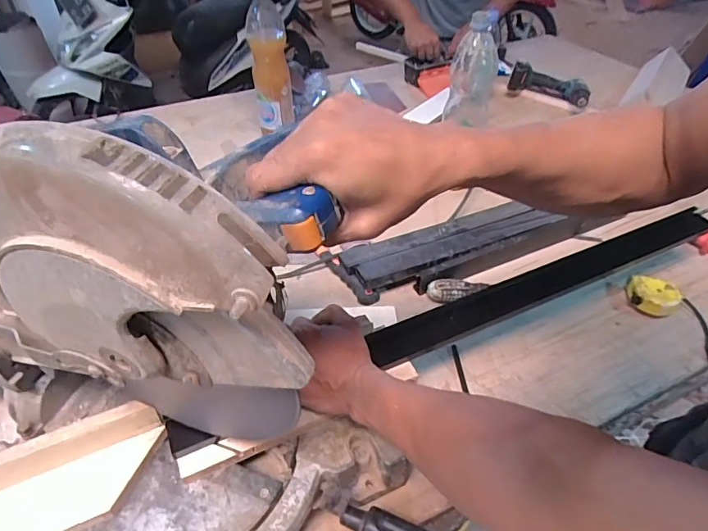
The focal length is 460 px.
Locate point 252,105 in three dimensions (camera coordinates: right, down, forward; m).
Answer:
(-0.267, -0.422, 1.209)

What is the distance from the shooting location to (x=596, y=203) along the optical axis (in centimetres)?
39.2

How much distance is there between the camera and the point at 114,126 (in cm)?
30.7

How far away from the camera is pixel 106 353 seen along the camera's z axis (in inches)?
12.92

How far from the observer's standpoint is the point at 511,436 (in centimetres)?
30.1

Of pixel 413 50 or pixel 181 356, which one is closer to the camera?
pixel 181 356

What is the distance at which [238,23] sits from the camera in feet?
7.263

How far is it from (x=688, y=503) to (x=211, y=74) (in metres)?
2.496

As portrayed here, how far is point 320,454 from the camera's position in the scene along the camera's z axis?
0.500 metres

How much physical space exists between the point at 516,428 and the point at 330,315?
0.272m

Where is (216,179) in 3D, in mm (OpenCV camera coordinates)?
(-104, -65, 347)

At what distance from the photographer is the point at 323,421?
52.6cm

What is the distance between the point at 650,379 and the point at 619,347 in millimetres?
60

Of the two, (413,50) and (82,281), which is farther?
(413,50)

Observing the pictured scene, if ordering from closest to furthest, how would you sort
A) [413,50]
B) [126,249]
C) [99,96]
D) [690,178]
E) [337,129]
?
[126,249]
[337,129]
[690,178]
[413,50]
[99,96]

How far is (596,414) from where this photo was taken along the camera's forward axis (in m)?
0.614

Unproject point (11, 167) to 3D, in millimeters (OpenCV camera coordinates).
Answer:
(-181, -52, 239)

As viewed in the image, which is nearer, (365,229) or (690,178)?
(365,229)

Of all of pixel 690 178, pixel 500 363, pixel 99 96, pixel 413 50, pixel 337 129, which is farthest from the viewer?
pixel 99 96

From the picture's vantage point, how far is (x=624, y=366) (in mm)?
665

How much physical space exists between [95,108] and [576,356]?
91.12 inches

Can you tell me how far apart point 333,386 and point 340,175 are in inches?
10.68
